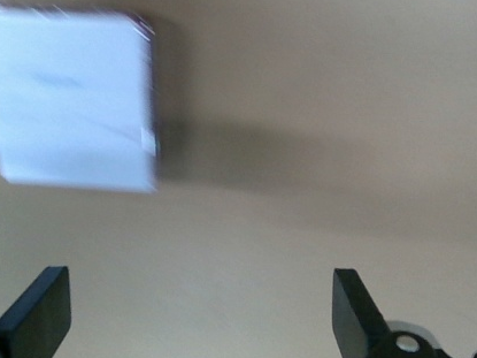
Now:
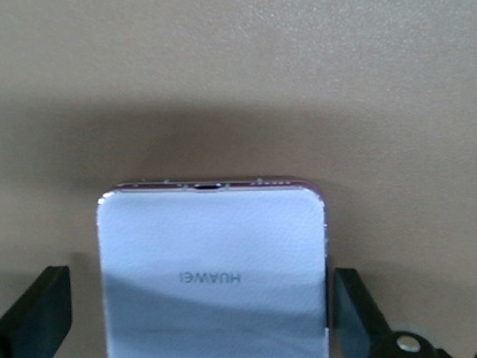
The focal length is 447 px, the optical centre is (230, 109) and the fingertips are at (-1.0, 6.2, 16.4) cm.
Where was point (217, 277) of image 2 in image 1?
[62, 81]
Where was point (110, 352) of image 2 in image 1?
out of view
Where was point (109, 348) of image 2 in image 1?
out of view
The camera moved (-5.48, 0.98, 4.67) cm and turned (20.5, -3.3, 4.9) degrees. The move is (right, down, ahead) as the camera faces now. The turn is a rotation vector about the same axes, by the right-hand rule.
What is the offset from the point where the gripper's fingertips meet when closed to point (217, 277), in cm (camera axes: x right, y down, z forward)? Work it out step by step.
In image 1: (62, 81)
Lens distortion: small
Without the rotation = (62, 81) rotated by (-20.5, 3.3, -4.9) degrees = (89, 258)
Disparity in x = 89 − 217 = -128 px
Pixels from centre = 89 − 230 = -141 px
Depth = (focal length × move right − pixels from centre × move ahead) ÷ disparity = (447 × (-5.48) − (-141) × 4.67) ÷ (-128) = (-2449.56 − (-658.47)) ÷ (-128) = -1791.09 ÷ (-128) = 14.0 cm
Right of the camera = (x − centre x) × depth ÷ focal length = (217 − 230) × 14.0 ÷ 447 = -0.4 cm
Down from the camera = (y − centre y) × depth ÷ focal length = (277 − 109) × 14.0 ÷ 447 = 5.3 cm
Offset = (right, down, depth) − fingertips = (-0.4, 5.3, 14.0) − (-1.0, 6.2, 16.4) = (0.6, -0.9, -2.4) cm
Between the fingers? maybe
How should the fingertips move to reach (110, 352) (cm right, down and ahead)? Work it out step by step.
In image 1: out of view, so can't triangulate
Depth by eye ≈ 14.4 cm
Right of the camera = (x − centre x) × depth ÷ focal length = (110 − 230) × 14.4 ÷ 447 = -3.9 cm
Down from the camera = (y − centre y) × depth ÷ focal length = (352 − 109) × 14.4 ÷ 447 = 7.8 cm
Offset = (right, down, depth) − fingertips = (-3.9, 7.8, 14.4) − (-1.0, 6.2, 16.4) = (-2.9, 1.6, -2.0) cm
Between the fingers? maybe
